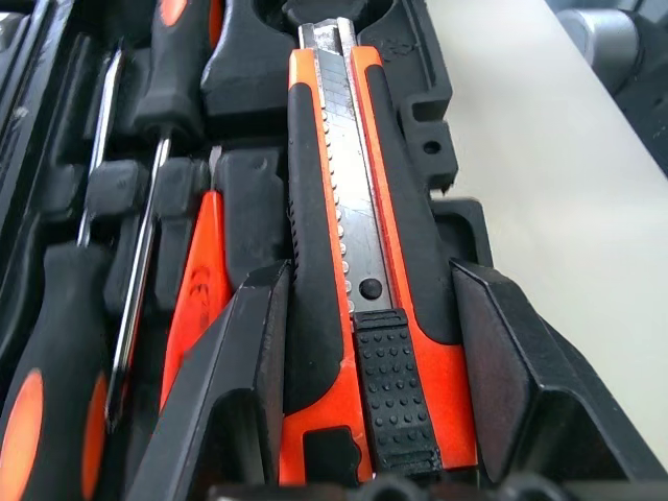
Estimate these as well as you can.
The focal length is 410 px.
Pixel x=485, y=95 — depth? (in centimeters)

16.5 cm

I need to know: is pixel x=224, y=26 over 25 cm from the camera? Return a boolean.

False

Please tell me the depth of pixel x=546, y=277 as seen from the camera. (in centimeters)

13.1 cm

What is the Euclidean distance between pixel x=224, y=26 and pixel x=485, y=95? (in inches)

4.2 in

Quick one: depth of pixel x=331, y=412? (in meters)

0.086 m

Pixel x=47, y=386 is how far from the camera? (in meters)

0.107 m

